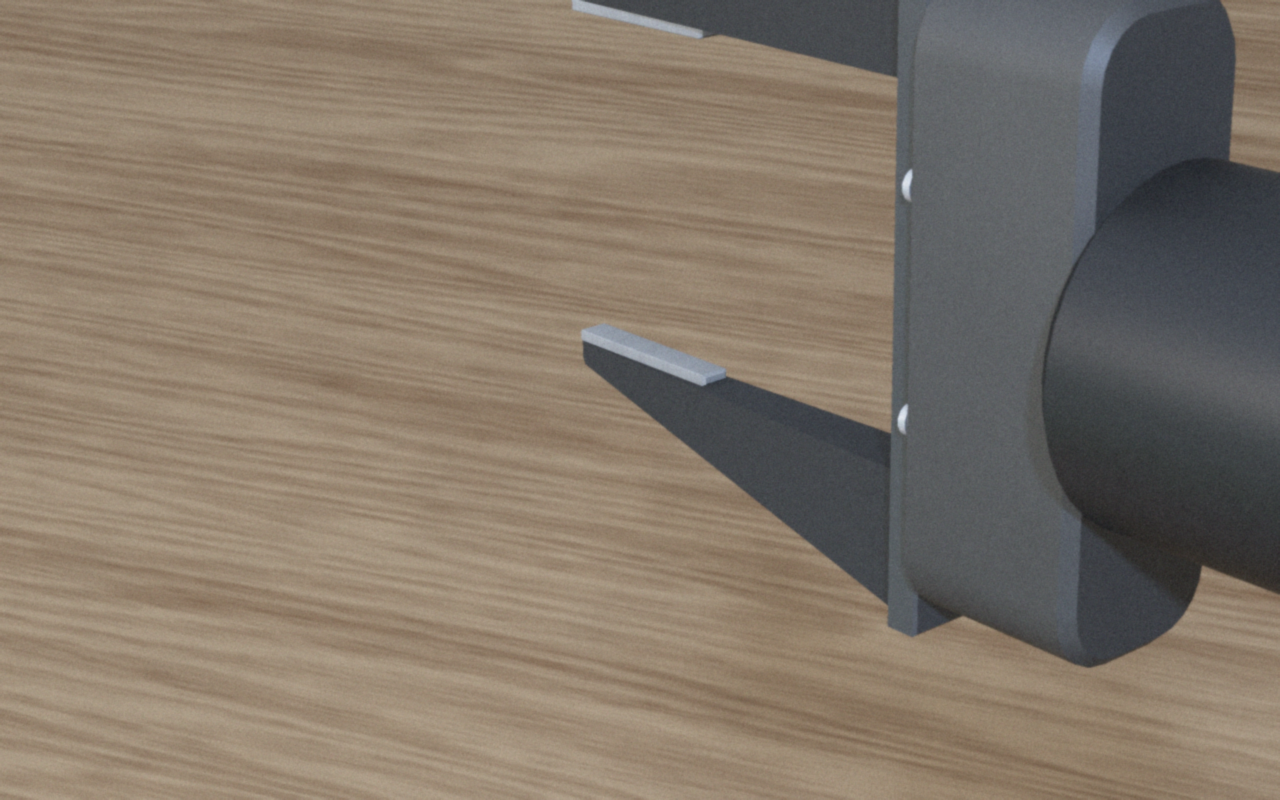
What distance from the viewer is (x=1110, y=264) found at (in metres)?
0.304

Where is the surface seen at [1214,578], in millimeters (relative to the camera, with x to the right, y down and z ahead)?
(360, 112, 1555)

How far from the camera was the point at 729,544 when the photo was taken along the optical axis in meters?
1.623

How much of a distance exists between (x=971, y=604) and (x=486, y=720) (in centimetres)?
121.6

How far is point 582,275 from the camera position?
1832 millimetres

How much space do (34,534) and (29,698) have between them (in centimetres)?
14.8

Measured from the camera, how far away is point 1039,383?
1.060ft

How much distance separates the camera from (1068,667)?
1.518 m

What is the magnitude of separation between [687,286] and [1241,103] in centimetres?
45.3

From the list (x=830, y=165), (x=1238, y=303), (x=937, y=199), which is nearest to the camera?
(x=1238, y=303)

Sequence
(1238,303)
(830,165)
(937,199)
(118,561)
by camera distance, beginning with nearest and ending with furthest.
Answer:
(1238,303) → (937,199) → (118,561) → (830,165)

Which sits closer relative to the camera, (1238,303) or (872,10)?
(1238,303)

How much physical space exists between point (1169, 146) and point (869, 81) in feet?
5.450

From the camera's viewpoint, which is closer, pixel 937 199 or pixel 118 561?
pixel 937 199

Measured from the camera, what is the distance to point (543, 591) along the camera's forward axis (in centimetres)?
161.2

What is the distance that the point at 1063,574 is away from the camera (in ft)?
1.078

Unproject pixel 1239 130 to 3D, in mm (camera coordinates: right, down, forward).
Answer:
(451, -203, 1865)

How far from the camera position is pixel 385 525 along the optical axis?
1.671 meters

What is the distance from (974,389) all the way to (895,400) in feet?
0.069

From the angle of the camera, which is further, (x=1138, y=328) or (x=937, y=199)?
(x=937, y=199)

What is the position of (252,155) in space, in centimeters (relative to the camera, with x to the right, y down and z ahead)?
(-31.0, -19.5, 198.3)

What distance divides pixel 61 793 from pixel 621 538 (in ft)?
1.284

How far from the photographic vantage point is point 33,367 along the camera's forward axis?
182.9 cm
